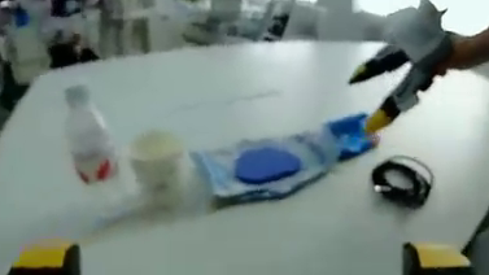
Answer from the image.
1. Before I do anything, I need to know how wide the white paper cup at (156, 153) is.
About 0.058 m.
2. What distance separates the white paper cup at (156, 153) from the camera?
About 0.315 m.
